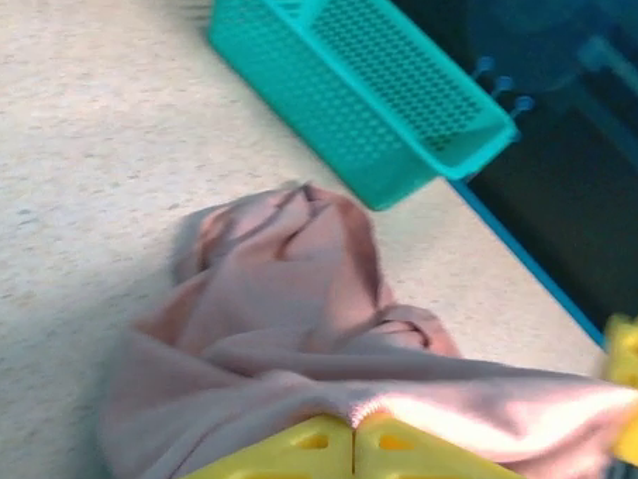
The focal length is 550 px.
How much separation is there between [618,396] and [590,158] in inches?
23.14

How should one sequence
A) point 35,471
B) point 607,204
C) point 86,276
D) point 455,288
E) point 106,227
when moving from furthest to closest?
point 607,204 > point 455,288 > point 106,227 > point 86,276 > point 35,471

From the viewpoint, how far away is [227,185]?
1.619 ft

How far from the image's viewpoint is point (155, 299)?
383mm

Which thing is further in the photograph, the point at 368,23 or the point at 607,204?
the point at 368,23

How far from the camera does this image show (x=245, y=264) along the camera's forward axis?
392 mm

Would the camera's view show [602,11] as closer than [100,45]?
No

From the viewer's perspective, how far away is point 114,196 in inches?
16.55

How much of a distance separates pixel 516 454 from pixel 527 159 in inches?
25.53

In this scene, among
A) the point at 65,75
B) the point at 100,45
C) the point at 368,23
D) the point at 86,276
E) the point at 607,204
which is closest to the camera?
the point at 86,276

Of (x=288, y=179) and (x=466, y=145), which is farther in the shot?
(x=466, y=145)

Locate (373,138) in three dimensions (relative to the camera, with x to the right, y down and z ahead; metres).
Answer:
(0.054, -0.098, 0.532)

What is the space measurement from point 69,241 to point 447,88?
507 millimetres

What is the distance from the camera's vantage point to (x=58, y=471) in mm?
288

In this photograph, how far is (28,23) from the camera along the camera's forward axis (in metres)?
0.490

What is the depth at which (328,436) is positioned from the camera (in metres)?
0.081

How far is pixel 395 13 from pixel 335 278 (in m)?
0.426

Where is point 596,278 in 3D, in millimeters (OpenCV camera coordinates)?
(363, 51, 696)

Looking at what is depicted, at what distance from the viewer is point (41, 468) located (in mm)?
285

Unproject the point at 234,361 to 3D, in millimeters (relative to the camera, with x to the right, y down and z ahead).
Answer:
(-46, 66, 301)

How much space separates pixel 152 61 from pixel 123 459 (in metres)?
0.405

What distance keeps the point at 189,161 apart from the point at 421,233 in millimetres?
269

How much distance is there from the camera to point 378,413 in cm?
8.8
